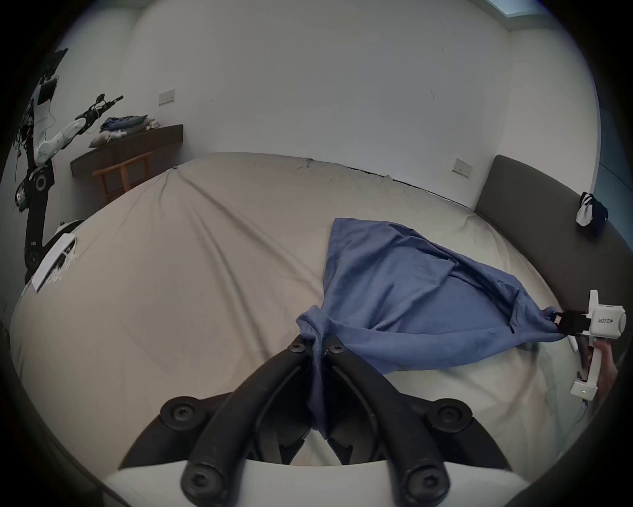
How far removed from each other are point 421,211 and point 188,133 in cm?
152.6

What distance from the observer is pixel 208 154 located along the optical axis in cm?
97.3

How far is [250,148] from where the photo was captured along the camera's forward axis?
104.2cm

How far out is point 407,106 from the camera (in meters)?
0.805

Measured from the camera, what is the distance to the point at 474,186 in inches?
40.54

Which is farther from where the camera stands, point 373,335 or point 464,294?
point 464,294

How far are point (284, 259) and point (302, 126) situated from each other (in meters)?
0.995

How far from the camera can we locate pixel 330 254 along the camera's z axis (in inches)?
13.19

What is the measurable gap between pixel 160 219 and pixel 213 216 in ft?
0.494

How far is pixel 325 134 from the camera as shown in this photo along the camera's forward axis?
97.5 cm

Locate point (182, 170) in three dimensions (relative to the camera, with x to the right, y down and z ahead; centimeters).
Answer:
(-63.1, -39.7, 68.1)

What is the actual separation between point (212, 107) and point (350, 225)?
1256 mm

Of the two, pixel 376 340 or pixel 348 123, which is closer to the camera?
pixel 376 340

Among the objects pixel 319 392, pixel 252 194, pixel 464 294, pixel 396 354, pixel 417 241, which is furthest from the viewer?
pixel 252 194

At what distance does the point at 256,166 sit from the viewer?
0.788 metres

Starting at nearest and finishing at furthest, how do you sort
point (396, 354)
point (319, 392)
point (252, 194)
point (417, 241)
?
point (319, 392) < point (396, 354) < point (417, 241) < point (252, 194)

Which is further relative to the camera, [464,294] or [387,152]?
[387,152]

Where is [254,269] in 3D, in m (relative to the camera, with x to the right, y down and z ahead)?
(-0.100, 0.025, 0.289)

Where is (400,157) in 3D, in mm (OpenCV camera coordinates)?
(531, -612, 1013)

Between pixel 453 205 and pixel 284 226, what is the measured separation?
3.595 feet

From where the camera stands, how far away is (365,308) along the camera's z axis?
217 mm

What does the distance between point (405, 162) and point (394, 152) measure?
0.102 meters

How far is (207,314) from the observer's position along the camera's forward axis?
8.31 inches
